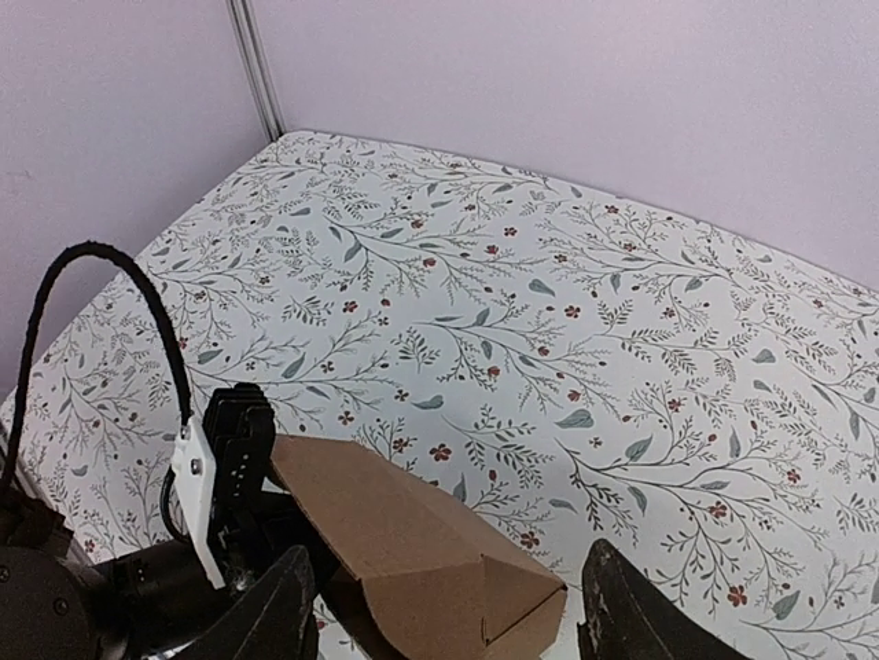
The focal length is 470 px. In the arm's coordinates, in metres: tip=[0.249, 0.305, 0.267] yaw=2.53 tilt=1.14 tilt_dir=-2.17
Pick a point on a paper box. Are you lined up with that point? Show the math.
Paper box: pixel (431, 585)
Where the gripper would land if it went straight down: (455, 610)
Gap right in the picture ≈ -0.008 m
Gap up in the picture ≈ 0.008 m
Picture right, in the arm's axes = (cos(yaw), sin(yaw)) = (cos(2.53), sin(2.53)) = (-0.819, 0.574)
Picture up, in the arm's axes = (-sin(yaw), cos(yaw)) = (-0.574, -0.819)
Move = gap right × picture right + gap up × picture up = -0.008 × (-0.819, 0.574) + 0.008 × (-0.574, -0.819) = (0.002, -0.011) m
New position = tip + move = (0.249, 0.305) + (0.002, -0.011) = (0.251, 0.294) m
Length of the move = √(0.002² + (-0.011)²) = 0.011 m
Lined up (within 0.02 m)? 0.011 < 0.02, so yes
